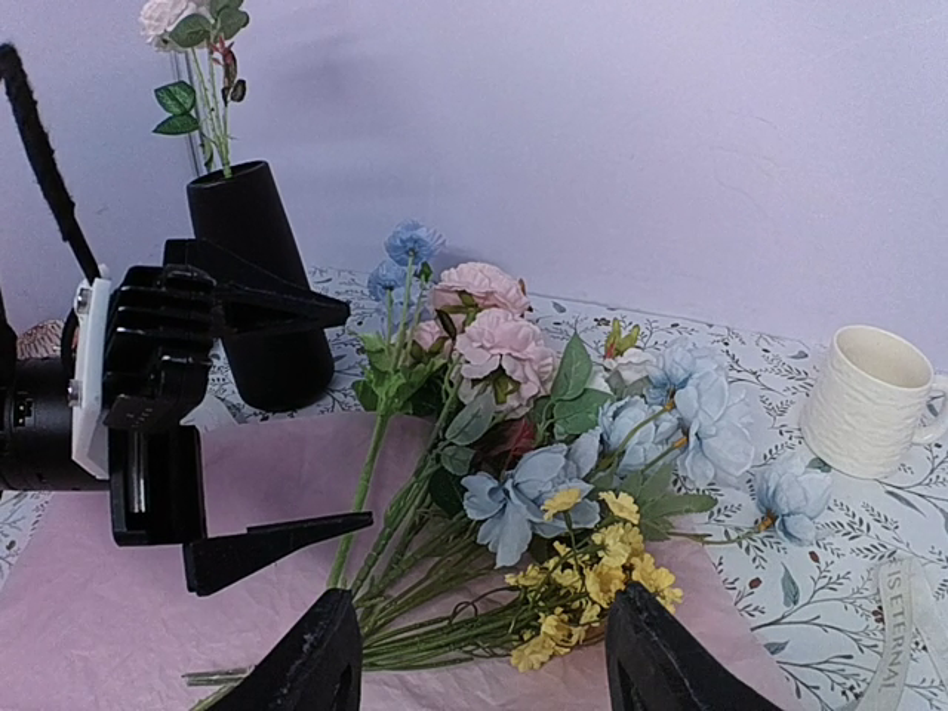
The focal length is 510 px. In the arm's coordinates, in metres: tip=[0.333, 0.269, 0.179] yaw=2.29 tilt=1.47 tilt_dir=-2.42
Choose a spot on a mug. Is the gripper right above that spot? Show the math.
Mug: pixel (861, 421)
Where the gripper would land: below the image
Gap right in the image ≈ 0.264 m
Gap up in the image ≈ 0.161 m
Image right, in the arm's axes = (cos(yaw), sin(yaw)) = (cos(2.29), sin(2.29)) = (-0.659, 0.752)
Image up, in the arm's axes = (-sin(yaw), cos(yaw)) = (-0.752, -0.659)
Move = gap right · image right + gap up · image up = 0.264 · (-0.659, 0.752) + 0.161 · (-0.752, -0.659) = (-0.295, 0.092) m
Goal = tip + move = (0.333, 0.269) + (-0.295, 0.092) = (0.038, 0.361) m
Distance to move = √((-0.295)² + 0.092²) = 0.309 m
Lined up (within 0.02 m)? 0.309 ≥ 0.02, so no
